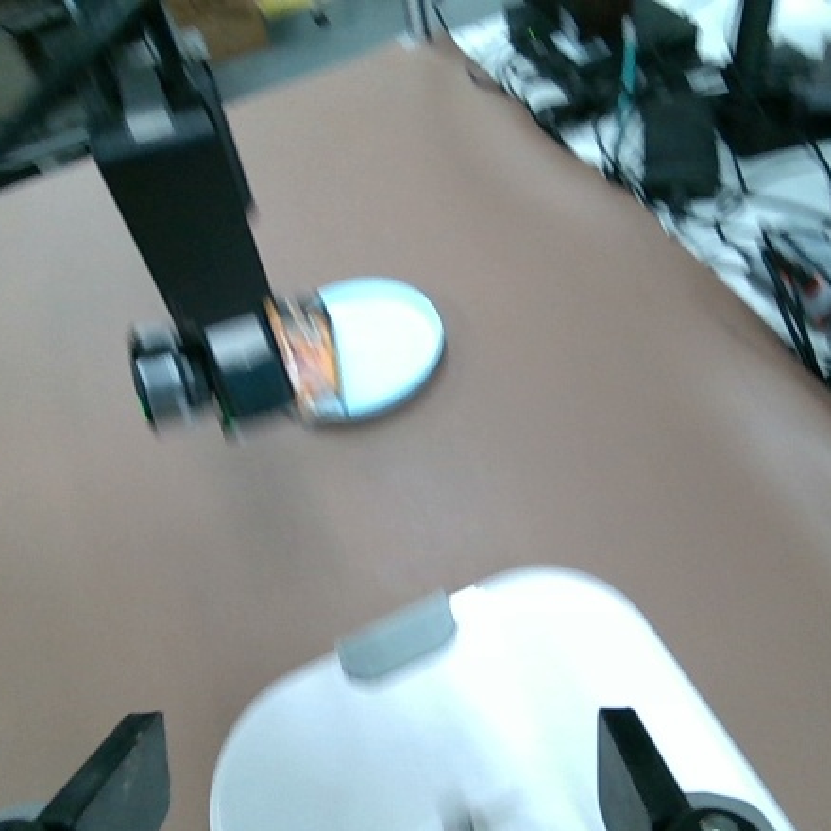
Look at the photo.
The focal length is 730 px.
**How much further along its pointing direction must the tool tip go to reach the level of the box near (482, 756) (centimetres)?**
17.1

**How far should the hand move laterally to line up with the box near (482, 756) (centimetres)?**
right 3.8

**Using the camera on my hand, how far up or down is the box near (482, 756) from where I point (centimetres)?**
down 10.3

